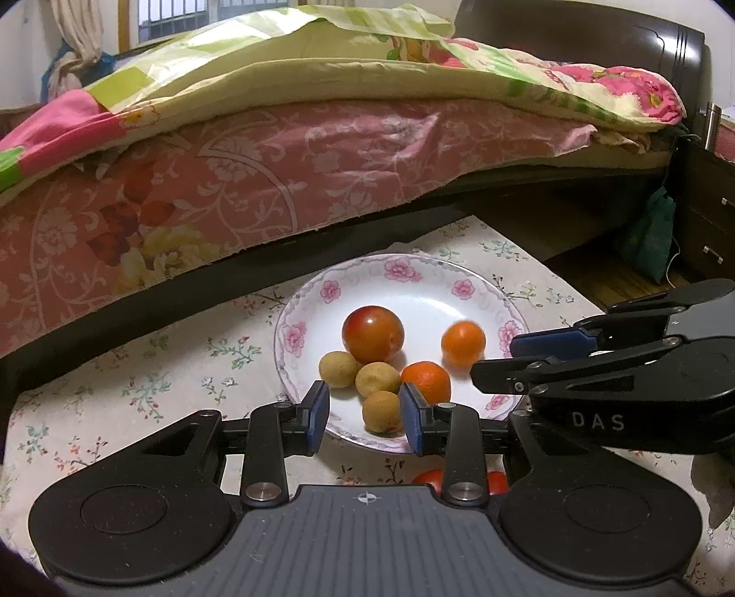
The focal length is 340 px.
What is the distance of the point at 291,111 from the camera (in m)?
0.261

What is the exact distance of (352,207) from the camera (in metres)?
0.302

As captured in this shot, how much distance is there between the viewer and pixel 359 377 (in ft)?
0.707

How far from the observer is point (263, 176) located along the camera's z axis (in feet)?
0.847

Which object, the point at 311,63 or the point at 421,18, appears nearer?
the point at 311,63

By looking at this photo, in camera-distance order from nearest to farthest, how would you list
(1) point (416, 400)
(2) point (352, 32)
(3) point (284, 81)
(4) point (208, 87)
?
1. (1) point (416, 400)
2. (4) point (208, 87)
3. (3) point (284, 81)
4. (2) point (352, 32)

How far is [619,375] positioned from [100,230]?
323 mm

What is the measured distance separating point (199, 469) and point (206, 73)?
0.953 feet

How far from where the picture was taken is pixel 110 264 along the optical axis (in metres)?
0.214

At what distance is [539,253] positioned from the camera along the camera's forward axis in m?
0.550

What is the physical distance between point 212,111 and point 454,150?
24.1cm

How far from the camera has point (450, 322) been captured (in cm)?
27.6

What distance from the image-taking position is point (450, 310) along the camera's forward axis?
285mm

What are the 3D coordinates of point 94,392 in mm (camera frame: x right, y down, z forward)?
(-232, 69, 216)

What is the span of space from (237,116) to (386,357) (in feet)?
0.748

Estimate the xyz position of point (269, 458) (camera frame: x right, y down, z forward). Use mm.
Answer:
(-23, 34, 72)

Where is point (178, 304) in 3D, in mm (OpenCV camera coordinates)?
(-167, -6, 269)

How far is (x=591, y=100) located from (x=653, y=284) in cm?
61.8

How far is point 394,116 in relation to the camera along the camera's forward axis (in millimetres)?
296

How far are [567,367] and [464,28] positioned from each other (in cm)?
225.1

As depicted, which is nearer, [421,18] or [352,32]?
[352,32]

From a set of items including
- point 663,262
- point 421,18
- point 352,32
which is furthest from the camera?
point 663,262

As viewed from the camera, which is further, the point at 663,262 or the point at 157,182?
the point at 663,262
